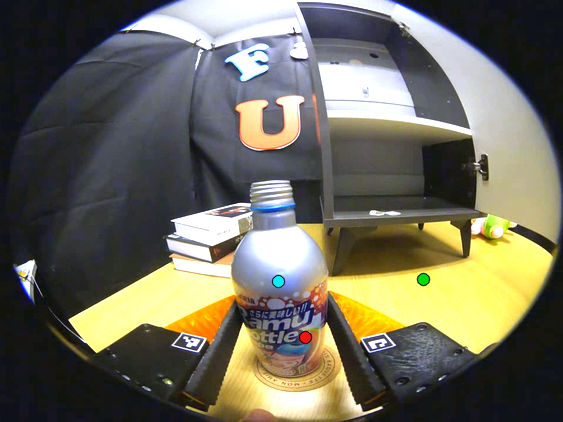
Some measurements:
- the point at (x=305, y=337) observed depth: 97 millimetres
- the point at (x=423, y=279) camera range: 267 millimetres
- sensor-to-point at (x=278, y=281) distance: 90 millimetres
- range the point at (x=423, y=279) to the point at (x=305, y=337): 319 millimetres
